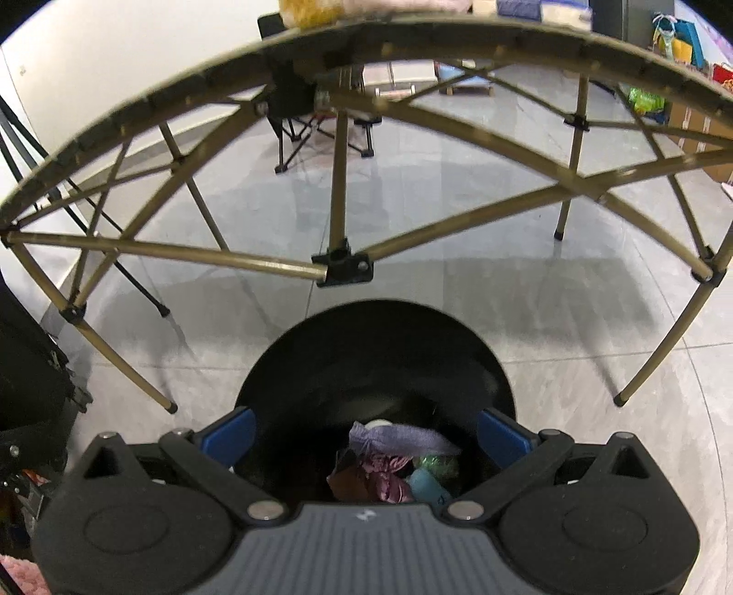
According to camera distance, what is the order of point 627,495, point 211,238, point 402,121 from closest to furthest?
point 627,495 → point 402,121 → point 211,238

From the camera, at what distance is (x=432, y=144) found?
1.070m

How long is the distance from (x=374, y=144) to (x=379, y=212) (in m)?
0.470

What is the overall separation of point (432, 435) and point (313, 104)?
39.2cm

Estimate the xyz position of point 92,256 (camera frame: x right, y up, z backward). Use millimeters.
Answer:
(-1071, 290, -975)

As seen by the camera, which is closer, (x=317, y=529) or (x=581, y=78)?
(x=317, y=529)

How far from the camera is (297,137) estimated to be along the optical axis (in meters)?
1.266

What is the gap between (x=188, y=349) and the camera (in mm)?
674

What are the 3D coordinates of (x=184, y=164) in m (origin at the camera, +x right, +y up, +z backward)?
(-0.136, 0.123, -0.203)

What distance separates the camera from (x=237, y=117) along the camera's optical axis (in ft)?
0.581

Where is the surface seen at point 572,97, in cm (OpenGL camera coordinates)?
(129.2, 147.4, -147.7)

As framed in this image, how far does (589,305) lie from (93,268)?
158.5 cm

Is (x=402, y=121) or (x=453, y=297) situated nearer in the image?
(x=402, y=121)

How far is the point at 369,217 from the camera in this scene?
842mm

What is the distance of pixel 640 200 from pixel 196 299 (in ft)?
4.422

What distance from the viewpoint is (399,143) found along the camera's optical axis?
3.635ft

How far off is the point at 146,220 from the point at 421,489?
16.74 inches

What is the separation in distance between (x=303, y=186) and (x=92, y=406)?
88.8 cm

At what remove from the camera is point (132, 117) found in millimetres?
109

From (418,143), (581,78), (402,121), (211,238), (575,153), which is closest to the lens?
(402,121)

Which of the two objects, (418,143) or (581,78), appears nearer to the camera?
(581,78)

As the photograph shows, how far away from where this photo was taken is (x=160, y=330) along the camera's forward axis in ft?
2.387

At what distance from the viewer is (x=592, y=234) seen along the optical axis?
27.76 inches
